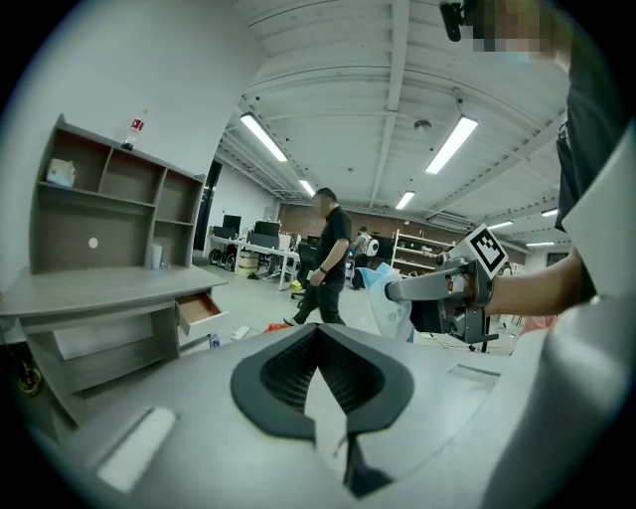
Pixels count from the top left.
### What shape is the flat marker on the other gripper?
The marker is square.

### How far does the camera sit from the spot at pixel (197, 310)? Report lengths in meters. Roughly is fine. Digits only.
0.6

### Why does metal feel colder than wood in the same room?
Metal conducts heat away from your skin faster than wood does.

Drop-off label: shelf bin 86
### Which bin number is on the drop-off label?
The label says bin 86.

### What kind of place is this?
It looks like an open office or workshop with desks, shelves and ceiling lights.

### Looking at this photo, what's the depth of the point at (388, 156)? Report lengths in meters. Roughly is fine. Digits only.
2.4

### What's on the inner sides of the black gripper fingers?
Fine ridges

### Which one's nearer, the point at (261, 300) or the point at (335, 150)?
point at (261, 300)

